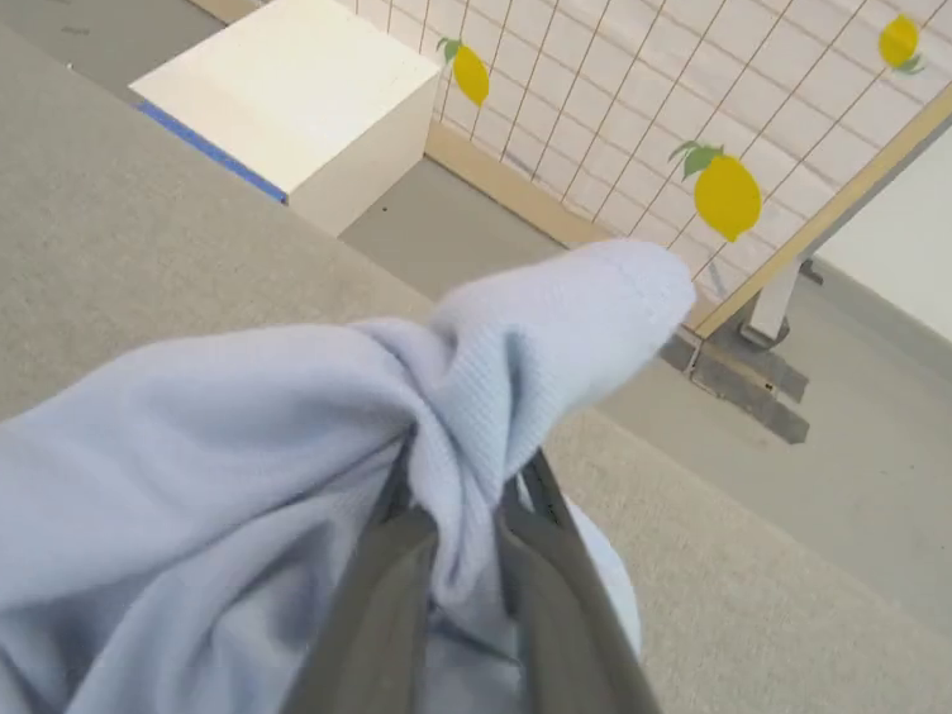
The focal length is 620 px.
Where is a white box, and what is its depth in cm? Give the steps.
Position in the image: (299, 90)
Edge pixels: (213, 36), (409, 167)
Span in the image = √((409 − 213)² + (167 − 36)²) = 236 px
Actual span ≈ 27.9 cm
Distance = focal length × actual span ÷ span in the image = 620 × 27.9 ÷ 236 = 73.3 cm
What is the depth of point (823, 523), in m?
0.76
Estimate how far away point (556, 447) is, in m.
0.32
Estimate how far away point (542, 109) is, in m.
0.73
